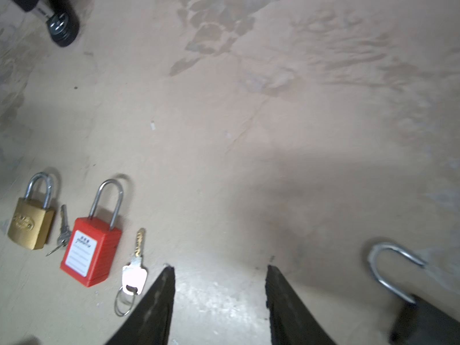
Splitting the picture with one vertical line so the key at pixel x=134, y=273 and the black padlock at pixel x=423, y=326 land on different sides, which side gets the black padlock at pixel x=423, y=326: right or left?
Answer: Right
Should the photographer's focus distance for the black padlock at pixel x=423, y=326 be set farther or nearer compared with that for the key at pixel x=134, y=273?
Answer: Nearer
Which side of the red padlock at pixel x=94, y=241, right or left in the image, would need padding to protect it from a sideways knock against the black padlock at pixel x=423, y=326?
Answer: Right
Picture a shutter sliding down over the image from the top. Which gets covered first: the black padlock at pixel x=423, y=326 or the red padlock at pixel x=94, y=241?
Answer: The red padlock
For a time-of-flight sensor at the lens, would the black padlock at pixel x=423, y=326 or the key at pixel x=134, y=273 return its echo later? Answer the black padlock at pixel x=423, y=326 or the key at pixel x=134, y=273.
Answer: The key
